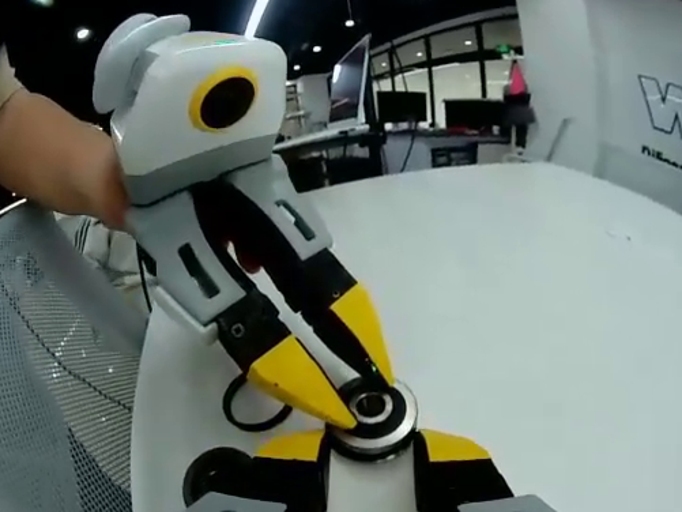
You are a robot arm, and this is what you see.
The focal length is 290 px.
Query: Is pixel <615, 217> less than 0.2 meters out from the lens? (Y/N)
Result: N
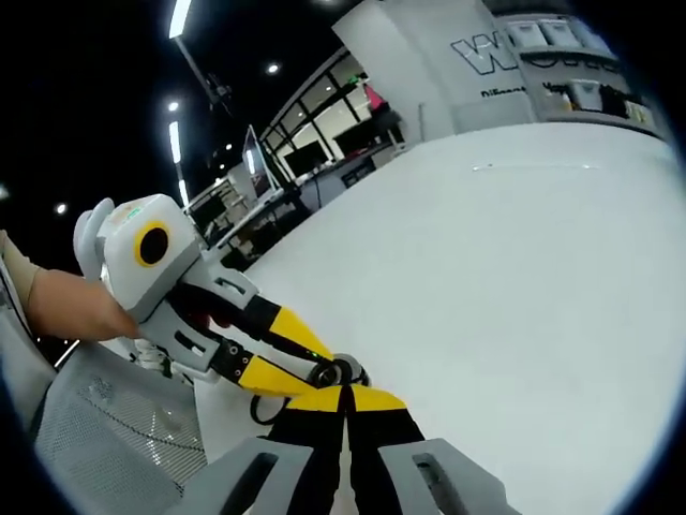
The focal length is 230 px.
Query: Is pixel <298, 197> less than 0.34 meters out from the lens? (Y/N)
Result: N
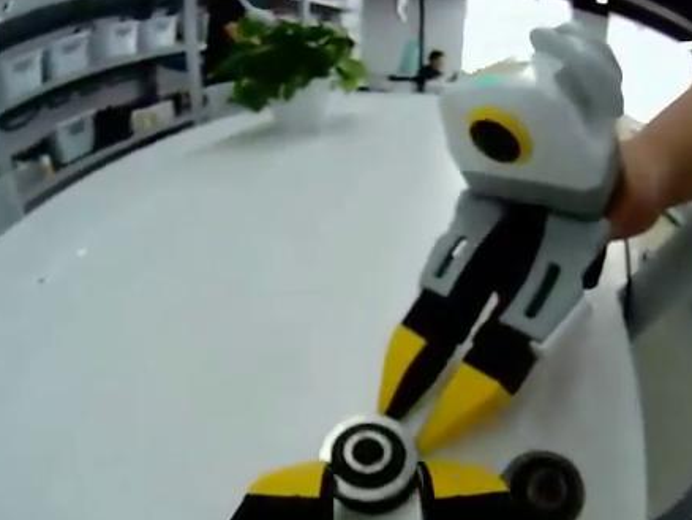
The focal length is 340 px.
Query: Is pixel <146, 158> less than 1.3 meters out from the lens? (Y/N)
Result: Y
